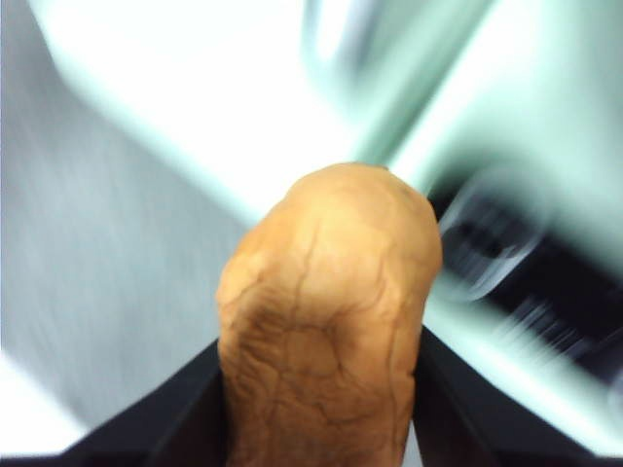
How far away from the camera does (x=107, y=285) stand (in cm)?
29.4

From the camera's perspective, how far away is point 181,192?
0.910 feet

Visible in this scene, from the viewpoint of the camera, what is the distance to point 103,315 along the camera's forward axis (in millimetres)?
296

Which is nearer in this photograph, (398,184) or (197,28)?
(398,184)

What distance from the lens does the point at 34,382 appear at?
31.3 centimetres

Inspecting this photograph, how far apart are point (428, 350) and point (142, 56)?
170 millimetres

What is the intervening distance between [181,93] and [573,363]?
0.194m

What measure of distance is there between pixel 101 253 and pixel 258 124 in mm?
177

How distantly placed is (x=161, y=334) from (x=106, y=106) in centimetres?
15.3

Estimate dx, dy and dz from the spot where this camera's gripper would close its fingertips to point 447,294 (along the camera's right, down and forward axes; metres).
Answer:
(0.053, -0.004, 0.061)

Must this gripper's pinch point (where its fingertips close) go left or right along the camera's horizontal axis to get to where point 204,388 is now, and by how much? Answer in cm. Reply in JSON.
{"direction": "left", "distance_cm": 2.3}

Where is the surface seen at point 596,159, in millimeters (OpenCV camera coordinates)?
(105, -28, 167)

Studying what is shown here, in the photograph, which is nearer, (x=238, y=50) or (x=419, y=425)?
(x=419, y=425)

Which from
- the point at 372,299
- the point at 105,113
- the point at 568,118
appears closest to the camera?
the point at 372,299

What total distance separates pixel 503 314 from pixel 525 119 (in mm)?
78

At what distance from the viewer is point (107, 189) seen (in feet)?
0.957

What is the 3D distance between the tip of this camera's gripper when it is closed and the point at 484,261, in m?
0.077

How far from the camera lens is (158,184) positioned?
281mm

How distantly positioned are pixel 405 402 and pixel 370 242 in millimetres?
32

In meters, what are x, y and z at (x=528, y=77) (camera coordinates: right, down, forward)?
(0.081, -0.060, 0.171)

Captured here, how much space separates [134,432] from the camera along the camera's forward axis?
7.2 cm

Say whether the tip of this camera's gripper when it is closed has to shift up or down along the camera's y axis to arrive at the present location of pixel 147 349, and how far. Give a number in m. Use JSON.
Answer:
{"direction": "down", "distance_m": 0.047}

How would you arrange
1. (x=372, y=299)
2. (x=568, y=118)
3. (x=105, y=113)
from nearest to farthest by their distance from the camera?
1. (x=372, y=299)
2. (x=568, y=118)
3. (x=105, y=113)

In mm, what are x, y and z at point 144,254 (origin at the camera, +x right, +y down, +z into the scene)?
(-114, 15, 286)

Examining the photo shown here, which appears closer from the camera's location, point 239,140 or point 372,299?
point 372,299

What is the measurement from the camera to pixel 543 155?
6.76 inches

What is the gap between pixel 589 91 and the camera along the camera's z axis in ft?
0.539
